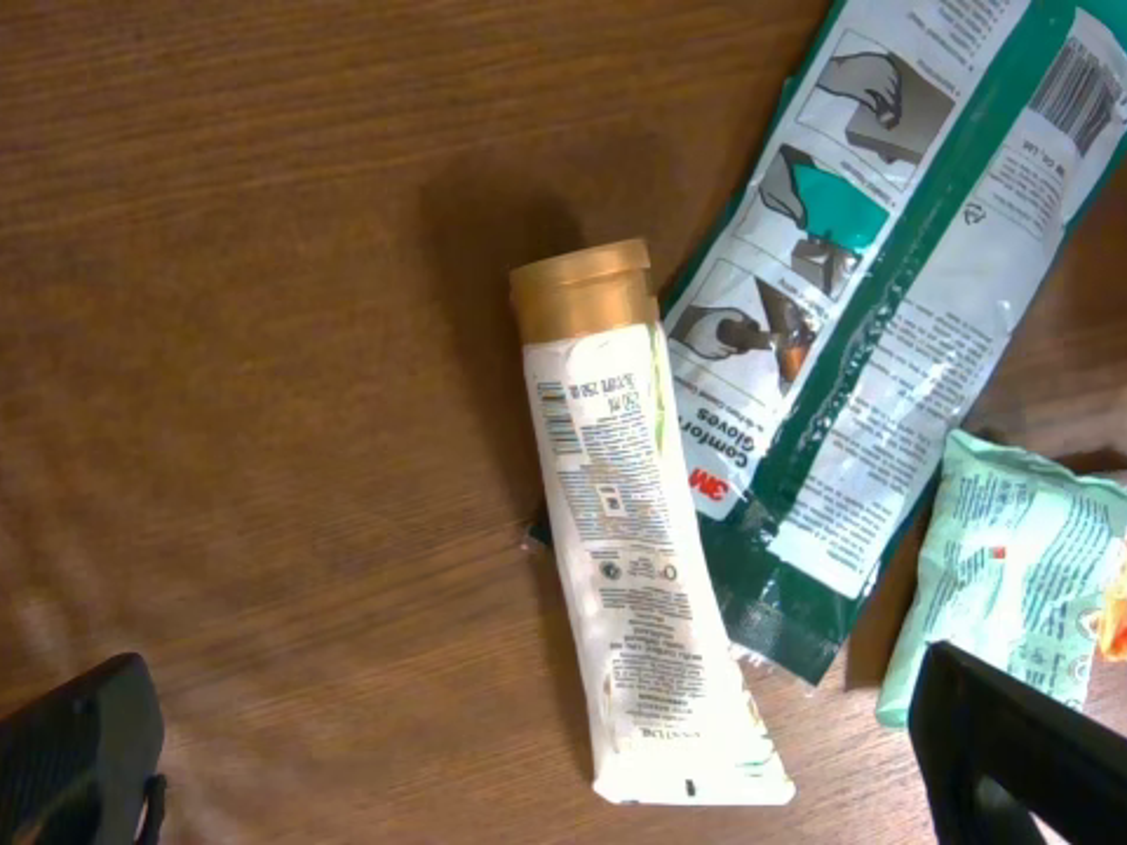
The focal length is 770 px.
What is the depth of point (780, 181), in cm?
27.9
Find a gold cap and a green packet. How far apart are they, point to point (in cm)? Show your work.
Gold cap: pixel (581, 294), depth: about 23.9 cm
Green packet: pixel (968, 106), depth: about 28.6 cm
Gap in the image plane: about 16.9 cm
Depth gap = 28.6 - 23.9 = 4.7 cm
Distance = sqrt(gap in the image plane^2 + depth gap^2) = sqrt(16.9^2 + 4.7^2) = 17.5 cm
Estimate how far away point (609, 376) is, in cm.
24.0
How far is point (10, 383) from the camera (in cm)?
25.9
